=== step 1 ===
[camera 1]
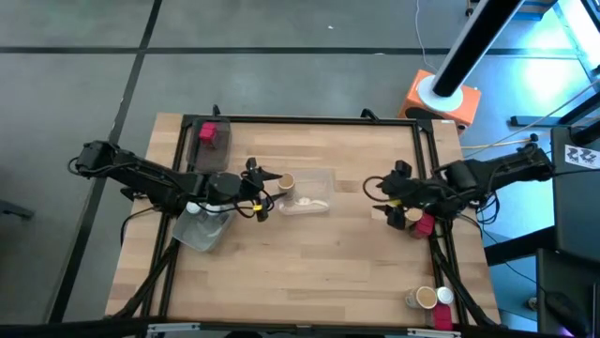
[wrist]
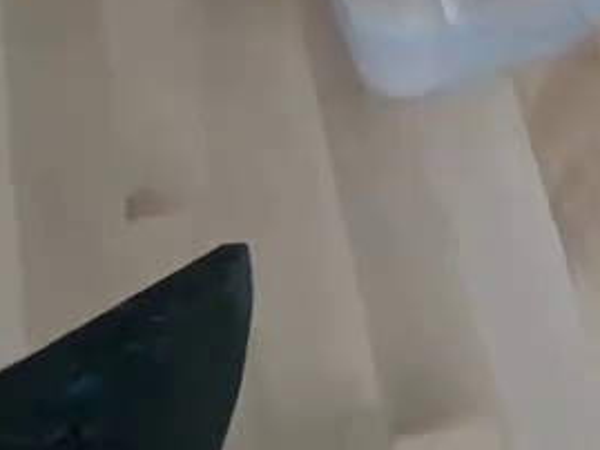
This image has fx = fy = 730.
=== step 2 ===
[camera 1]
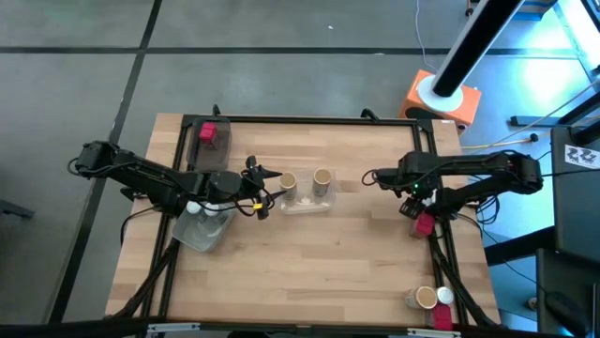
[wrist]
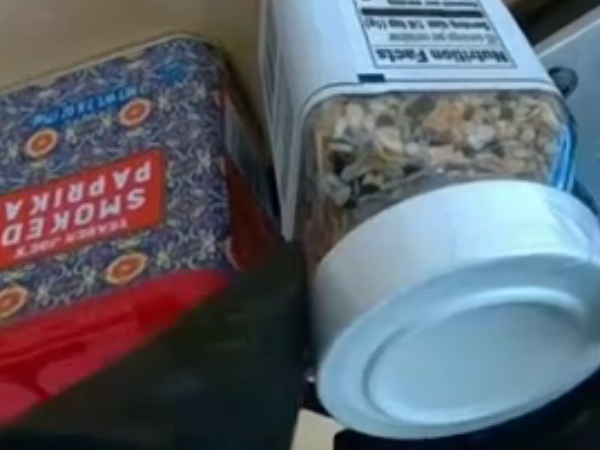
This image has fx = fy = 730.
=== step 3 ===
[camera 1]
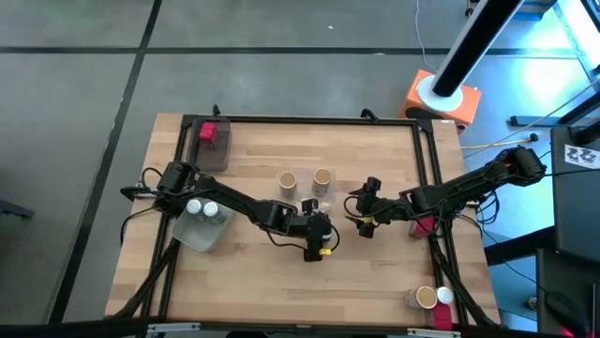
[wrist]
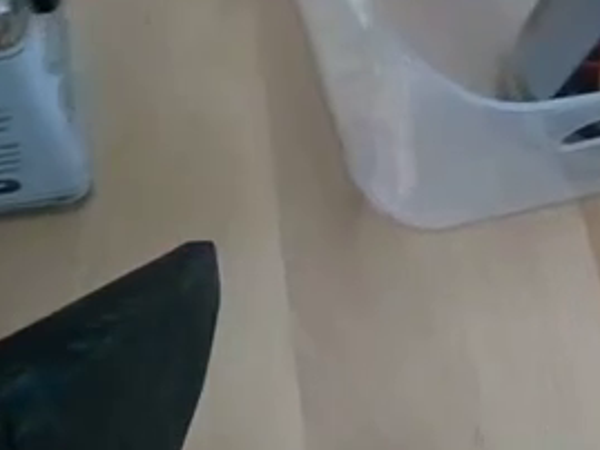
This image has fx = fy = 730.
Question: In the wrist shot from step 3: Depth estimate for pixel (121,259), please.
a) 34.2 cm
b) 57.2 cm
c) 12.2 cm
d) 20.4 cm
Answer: d

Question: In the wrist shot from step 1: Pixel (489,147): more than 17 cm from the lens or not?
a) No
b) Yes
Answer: b

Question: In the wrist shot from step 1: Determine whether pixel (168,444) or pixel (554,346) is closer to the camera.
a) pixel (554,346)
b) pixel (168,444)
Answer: b

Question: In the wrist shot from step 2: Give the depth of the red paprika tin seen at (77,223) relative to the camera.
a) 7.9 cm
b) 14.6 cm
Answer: b

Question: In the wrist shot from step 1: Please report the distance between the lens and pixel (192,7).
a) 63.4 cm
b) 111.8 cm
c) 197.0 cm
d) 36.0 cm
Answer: d

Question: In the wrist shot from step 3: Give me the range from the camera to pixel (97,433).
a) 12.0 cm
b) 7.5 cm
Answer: b

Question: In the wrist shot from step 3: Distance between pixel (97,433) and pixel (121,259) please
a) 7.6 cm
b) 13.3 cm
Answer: b

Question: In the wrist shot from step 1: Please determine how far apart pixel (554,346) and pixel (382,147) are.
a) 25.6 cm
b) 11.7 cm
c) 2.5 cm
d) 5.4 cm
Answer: b

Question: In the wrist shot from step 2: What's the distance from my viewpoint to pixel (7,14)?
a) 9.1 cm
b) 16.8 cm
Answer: b

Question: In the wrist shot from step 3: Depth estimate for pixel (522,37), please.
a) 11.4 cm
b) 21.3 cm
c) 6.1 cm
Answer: b

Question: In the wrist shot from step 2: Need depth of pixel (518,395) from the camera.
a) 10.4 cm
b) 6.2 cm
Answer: a

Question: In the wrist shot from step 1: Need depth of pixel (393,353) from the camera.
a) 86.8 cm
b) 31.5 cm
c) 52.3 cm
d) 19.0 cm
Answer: b

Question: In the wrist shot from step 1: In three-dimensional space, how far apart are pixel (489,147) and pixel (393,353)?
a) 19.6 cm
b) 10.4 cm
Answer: b

